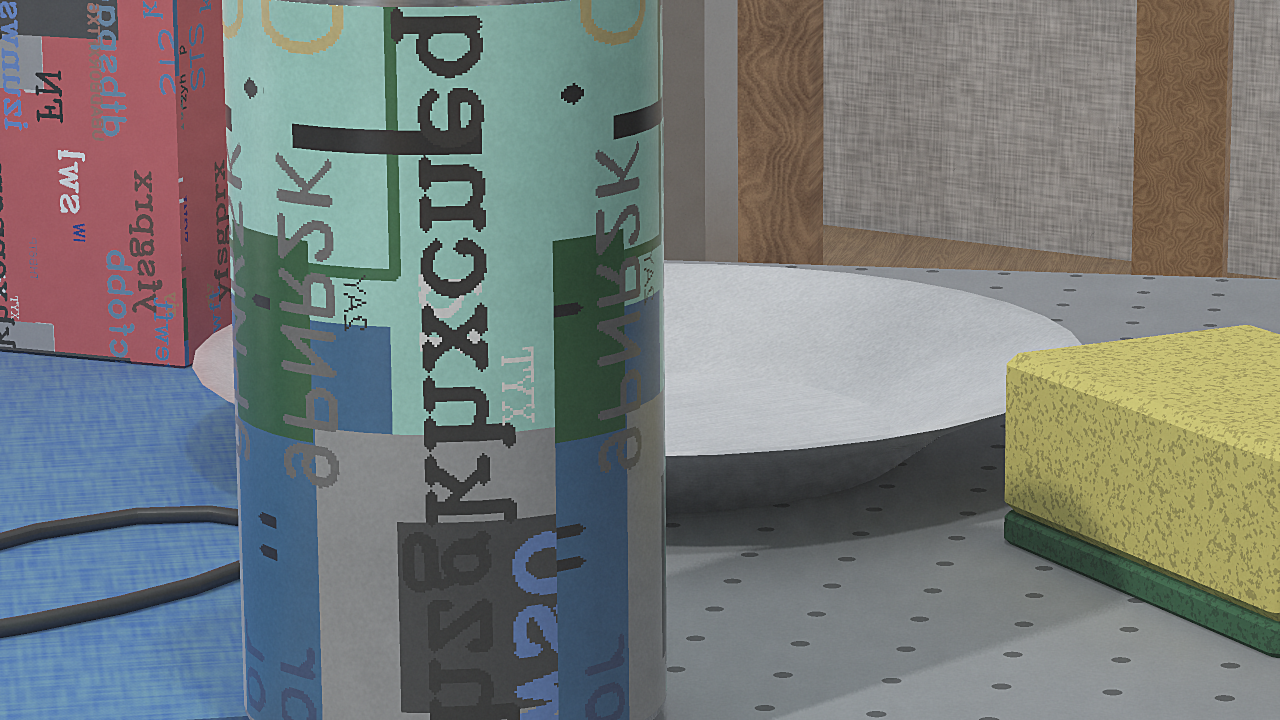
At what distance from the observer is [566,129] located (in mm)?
551

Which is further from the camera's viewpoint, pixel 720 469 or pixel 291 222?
pixel 720 469

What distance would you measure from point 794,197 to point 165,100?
10.521ft

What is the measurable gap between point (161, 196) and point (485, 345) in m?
0.30

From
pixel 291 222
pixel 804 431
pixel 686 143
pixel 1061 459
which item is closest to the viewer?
pixel 291 222

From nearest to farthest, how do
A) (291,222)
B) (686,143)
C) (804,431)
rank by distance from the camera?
(291,222), (804,431), (686,143)

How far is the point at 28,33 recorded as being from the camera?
0.84 m

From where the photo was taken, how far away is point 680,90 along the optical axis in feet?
11.05

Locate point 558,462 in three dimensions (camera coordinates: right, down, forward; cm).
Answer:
(-1.2, 1.5, 56.0)

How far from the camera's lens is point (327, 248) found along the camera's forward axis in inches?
21.76

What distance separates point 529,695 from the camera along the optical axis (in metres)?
0.57

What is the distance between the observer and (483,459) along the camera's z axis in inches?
21.89

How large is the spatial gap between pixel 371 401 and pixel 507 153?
0.137 ft

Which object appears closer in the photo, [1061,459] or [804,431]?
[1061,459]

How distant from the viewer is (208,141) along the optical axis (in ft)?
2.78

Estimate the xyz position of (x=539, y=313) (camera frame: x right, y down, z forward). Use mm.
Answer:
(-15, -7, 554)

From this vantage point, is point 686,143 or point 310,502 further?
point 686,143

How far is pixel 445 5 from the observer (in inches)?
21.31

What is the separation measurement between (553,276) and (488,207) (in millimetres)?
15

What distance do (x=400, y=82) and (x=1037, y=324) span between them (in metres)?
0.28

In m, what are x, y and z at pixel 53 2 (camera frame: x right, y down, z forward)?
(-0.129, -0.079, 0.841)

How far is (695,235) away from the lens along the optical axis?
133.59 inches

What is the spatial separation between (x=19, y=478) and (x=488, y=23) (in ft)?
0.80
